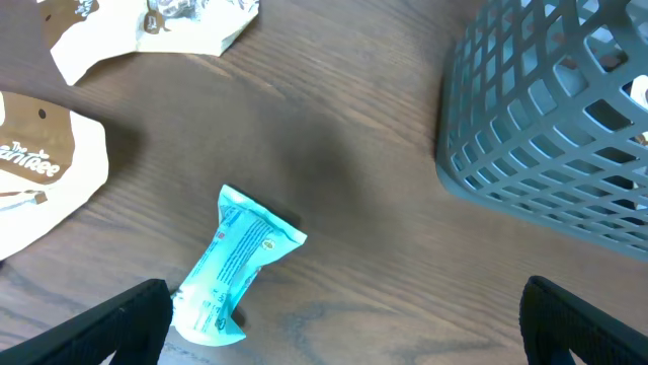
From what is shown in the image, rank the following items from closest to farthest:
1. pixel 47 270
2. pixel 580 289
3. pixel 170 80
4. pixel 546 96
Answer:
pixel 546 96 < pixel 47 270 < pixel 170 80 < pixel 580 289

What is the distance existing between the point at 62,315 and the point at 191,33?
0.921 feet

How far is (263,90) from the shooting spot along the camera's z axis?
1.172 ft

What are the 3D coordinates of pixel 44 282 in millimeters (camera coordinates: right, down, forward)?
(-215, 75, 247)

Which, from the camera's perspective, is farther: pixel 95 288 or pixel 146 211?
pixel 146 211

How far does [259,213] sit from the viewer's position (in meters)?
0.283

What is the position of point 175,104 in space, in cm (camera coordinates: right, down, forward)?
(-15.0, -7.8, 32.6)

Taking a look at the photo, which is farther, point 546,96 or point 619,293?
point 619,293

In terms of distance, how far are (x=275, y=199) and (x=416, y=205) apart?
0.491ft

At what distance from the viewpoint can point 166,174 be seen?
0.299 m

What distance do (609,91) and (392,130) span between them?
21.8 cm

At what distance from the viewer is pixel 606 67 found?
18.3 cm

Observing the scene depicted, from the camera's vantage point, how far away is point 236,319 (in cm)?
27.1

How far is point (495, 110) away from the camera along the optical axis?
0.869ft

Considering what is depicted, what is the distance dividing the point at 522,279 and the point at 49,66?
52.2cm

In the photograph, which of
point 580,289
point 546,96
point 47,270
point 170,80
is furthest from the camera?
point 580,289

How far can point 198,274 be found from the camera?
236mm

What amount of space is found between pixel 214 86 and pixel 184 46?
0.055m

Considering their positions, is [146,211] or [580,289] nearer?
[146,211]

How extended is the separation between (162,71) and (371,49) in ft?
0.811

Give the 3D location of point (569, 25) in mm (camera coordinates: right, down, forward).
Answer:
(147, -95, 196)

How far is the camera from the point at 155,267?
0.886 ft

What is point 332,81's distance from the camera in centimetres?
38.5
